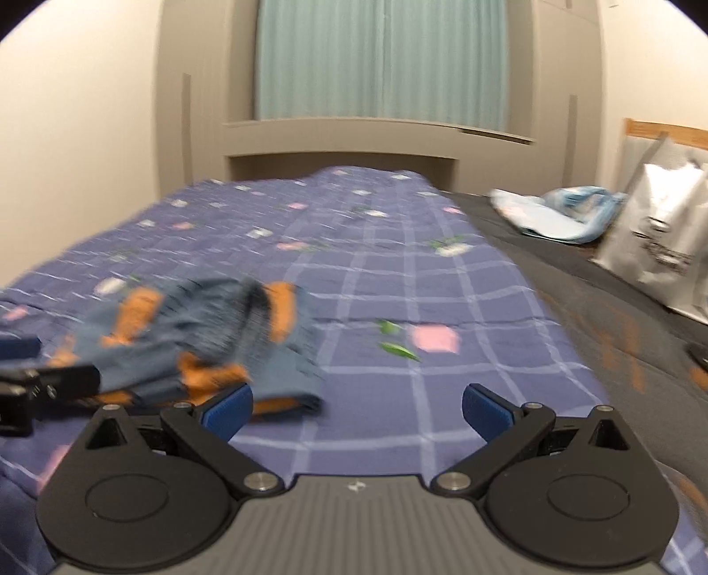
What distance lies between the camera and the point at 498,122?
1.925 metres

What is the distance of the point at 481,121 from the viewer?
193.2 centimetres

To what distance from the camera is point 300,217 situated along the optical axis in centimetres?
65.2

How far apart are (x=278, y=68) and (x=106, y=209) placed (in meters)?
1.488

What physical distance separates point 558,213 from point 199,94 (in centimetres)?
200.3

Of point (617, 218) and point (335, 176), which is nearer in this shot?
point (617, 218)

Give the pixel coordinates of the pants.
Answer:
(199, 341)

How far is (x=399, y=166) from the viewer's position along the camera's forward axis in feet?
5.958

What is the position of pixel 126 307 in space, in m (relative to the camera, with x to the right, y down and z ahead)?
(-0.189, -0.001, 0.221)

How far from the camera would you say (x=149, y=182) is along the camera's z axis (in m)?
1.734

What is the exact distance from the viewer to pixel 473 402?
118mm

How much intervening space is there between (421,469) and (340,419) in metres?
0.058

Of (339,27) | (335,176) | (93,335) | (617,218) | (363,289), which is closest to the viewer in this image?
(93,335)

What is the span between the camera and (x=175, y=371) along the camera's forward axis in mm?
186

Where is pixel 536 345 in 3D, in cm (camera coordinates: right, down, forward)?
(16.4, 3.5, 27.1)

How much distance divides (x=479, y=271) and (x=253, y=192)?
2.970ft

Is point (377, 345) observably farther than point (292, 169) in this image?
No

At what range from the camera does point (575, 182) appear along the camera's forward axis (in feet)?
5.423
